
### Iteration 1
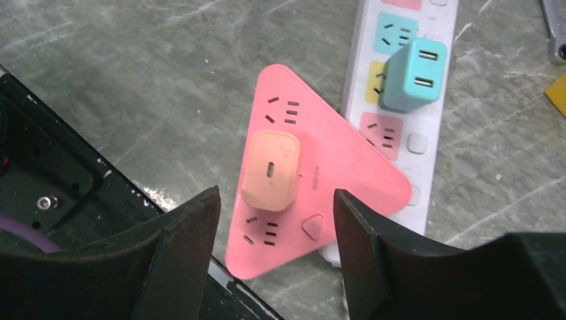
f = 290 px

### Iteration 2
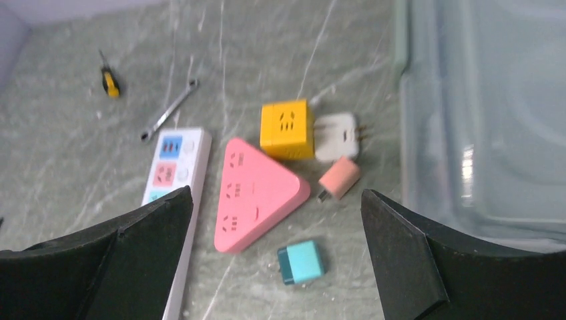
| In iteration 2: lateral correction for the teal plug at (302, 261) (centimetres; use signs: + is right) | 2.1 |
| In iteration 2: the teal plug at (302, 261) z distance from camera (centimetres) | 32.2 |
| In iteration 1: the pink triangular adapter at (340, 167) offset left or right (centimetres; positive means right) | 4.0 |
